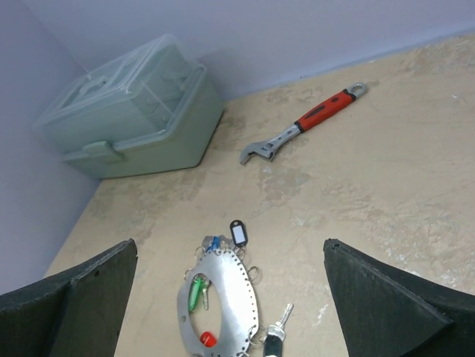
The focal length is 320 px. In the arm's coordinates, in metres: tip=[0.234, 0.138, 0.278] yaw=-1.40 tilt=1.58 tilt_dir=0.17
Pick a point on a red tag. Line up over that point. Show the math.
Red tag: pixel (208, 340)
Where the gripper would land: below the image
Error right in the image ≈ -0.192 m
Error up in the image ≈ 0.059 m
Image right, in the arm's axes = (cos(yaw), sin(yaw)) = (cos(-1.40), sin(-1.40)) = (0.170, -0.985)
Image up, in the arm's axes = (-sin(yaw), cos(yaw)) = (0.985, 0.170)
Move = error right · image right + error up · image up = -0.192 · (0.170, -0.985) + 0.059 · (0.985, 0.170) = (0.025, 0.199) m
New position = tip + move = (0.234, 0.138) + (0.025, 0.199) = (0.259, 0.337) m
Length of the move = √(0.025² + 0.199²) = 0.201 m
Lined up to begin with (within 0.02 m)? 0.201 ≥ 0.02, so no
